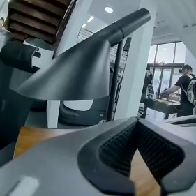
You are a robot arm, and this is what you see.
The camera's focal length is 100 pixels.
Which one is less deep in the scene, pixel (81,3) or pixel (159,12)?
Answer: pixel (81,3)
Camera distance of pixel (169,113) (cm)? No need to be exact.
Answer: 139 centimeters
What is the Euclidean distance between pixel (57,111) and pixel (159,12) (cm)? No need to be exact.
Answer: 247 centimeters
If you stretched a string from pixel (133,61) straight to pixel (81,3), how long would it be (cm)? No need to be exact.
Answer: 101 centimeters
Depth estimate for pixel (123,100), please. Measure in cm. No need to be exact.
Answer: 144 centimeters
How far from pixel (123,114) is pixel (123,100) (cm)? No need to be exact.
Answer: 19 centimeters
